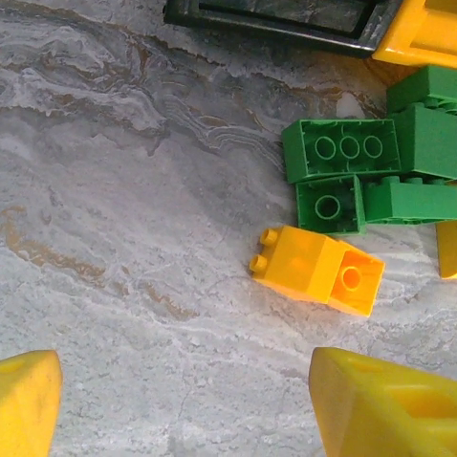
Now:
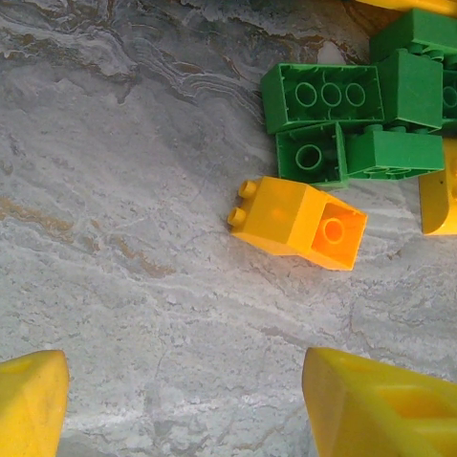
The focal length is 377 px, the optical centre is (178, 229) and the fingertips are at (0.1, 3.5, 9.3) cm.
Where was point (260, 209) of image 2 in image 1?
[281, 257]
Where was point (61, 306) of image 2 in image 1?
[93, 347]
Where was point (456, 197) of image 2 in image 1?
out of view
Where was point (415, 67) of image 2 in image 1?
[430, 120]
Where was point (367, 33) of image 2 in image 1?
[384, 84]
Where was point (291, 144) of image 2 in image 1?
[310, 193]
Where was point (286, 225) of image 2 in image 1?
[306, 274]
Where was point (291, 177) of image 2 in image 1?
[310, 226]
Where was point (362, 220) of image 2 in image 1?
[380, 268]
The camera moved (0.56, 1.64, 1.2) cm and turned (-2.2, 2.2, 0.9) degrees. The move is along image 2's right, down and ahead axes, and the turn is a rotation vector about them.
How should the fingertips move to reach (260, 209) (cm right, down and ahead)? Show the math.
In image 1: (281, 257)
Lens distortion: small
With the camera's turn undone = (281, 257) rotated by (2.2, -2.2, -0.9) degrees = (266, 241)
Shift in y = 241 − 209 = 32 px
Pixels from centre = 241 − 229 = 12 px
Depth = (focal length × move down − pixels from centre × move ahead) ÷ shift = (377 × 1.64 − 12 × 1.2) ÷ 32 = (618.28 − 14.4) ÷ 32 = 603.88 ÷ 32 = 18.9 cm
Right of the camera = (x − centre x) × depth ÷ focal length = (260 − 178) × 18.9 ÷ 377 = 4.1 cm
Down from the camera = (y − centre y) × depth ÷ focal length = (209 − 229) × 18.9 ÷ 377 = -1.0 cm
From the fingertips = (right, down, depth) − fingertips = (4.1, -1.0, 18.9) − (0.1, 3.5, 9.3) = (4.0, -4.5, 9.6) cm
Is that point where the fingertips would close? no
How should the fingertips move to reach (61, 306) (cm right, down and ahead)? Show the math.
In image 1: (93, 347)
Lens distortion: small
With the camera's turn undone = (93, 347) rotated by (2.2, -2.2, -0.9) degrees = (80, 334)
Shift in y = 334 − 306 = 28 px
Pixels from centre = 334 − 229 = 105 px
Depth = (focal length × move down − pixels from centre × move ahead) ÷ shift = (377 × 1.64 − 105 × 1.2) ÷ 28 = (618.28 − 126) ÷ 28 = 492.28 ÷ 28 = 17.6 cm
Right of the camera = (x − centre x) × depth ÷ focal length = (61 − 178) × 17.6 ÷ 377 = -5.5 cm
Down from the camera = (y − centre y) × depth ÷ focal length = (306 − 229) × 17.6 ÷ 377 = 3.6 cm
From the fingertips = (right, down, depth) − fingertips = (-5.5, 3.6, 17.6) − (0.1, 3.5, 9.3) = (-5.6, 0.1, 8.3) cm
Is that point where the fingertips would close? no
